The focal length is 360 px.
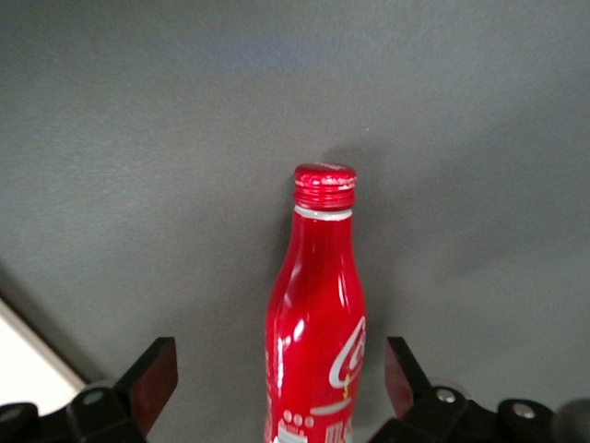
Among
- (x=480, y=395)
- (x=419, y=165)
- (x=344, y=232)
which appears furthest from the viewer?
(x=480, y=395)

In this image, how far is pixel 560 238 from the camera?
7.52 inches

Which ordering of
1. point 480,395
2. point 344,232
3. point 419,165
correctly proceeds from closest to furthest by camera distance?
1. point 344,232
2. point 419,165
3. point 480,395

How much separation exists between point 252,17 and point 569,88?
0.154 metres

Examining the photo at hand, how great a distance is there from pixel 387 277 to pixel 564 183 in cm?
10.3

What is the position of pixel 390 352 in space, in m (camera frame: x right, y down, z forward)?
(0.033, 0.048, 0.130)

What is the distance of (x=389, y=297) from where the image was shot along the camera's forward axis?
202 mm

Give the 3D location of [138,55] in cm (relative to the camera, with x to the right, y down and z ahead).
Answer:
(-7.5, -7.8, 16.5)

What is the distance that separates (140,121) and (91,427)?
0.137 m

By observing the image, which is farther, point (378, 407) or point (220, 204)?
point (378, 407)

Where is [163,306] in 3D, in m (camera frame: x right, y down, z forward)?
(-0.078, 0.049, 0.203)

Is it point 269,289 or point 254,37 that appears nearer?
point 254,37

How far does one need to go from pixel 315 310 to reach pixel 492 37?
0.489 feet

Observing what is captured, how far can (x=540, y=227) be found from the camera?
18.9 cm

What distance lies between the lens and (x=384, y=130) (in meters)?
0.174

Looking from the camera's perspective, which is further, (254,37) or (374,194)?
(374,194)

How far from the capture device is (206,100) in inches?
6.70

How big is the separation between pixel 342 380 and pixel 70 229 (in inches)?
6.34

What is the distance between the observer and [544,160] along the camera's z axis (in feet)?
0.586

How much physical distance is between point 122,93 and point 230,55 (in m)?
0.056

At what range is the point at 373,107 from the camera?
17.1 cm

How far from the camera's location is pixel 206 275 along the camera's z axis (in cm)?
19.7

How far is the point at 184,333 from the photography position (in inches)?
8.17
